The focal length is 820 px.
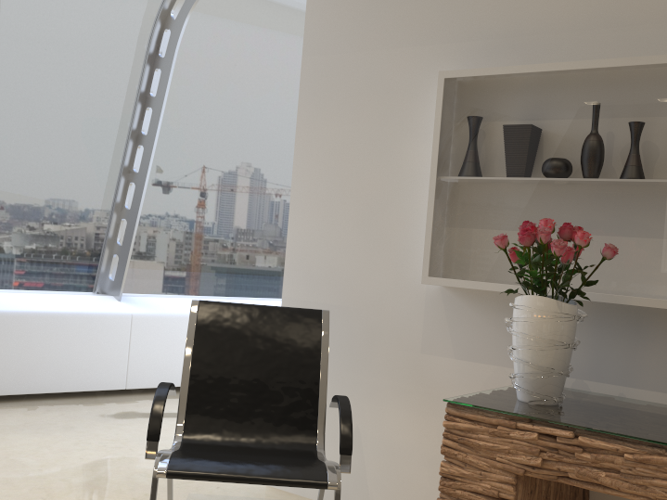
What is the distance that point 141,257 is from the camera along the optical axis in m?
6.68

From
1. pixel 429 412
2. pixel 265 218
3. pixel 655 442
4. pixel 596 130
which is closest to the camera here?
pixel 655 442

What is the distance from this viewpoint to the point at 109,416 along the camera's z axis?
5.47m

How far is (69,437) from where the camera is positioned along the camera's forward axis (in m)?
4.81

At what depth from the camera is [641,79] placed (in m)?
3.09

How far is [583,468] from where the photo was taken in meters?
2.53

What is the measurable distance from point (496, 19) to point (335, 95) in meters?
0.88

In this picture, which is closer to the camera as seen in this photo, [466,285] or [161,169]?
[466,285]

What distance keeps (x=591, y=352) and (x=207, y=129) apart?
4167 mm

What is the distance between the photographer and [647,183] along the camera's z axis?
3055 mm

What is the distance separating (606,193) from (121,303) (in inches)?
164

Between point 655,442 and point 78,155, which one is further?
point 78,155

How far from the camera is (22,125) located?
18.8 feet

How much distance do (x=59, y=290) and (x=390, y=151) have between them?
11.5 ft

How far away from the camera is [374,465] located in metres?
3.86

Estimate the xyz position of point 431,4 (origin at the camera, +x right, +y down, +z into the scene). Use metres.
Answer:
(0.45, -1.13, 3.80)

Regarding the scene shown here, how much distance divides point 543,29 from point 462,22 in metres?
0.38

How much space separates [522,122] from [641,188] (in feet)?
1.78

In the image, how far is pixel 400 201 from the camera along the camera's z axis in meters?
3.85

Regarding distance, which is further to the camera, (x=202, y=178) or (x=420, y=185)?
(x=202, y=178)

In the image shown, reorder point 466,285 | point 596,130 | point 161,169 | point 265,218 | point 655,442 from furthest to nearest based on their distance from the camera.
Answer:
1. point 265,218
2. point 161,169
3. point 466,285
4. point 596,130
5. point 655,442

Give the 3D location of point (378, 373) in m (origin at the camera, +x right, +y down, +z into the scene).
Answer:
(0.21, 0.58, 3.87)

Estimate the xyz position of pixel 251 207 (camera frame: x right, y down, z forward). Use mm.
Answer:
(-719, -376, 7213)
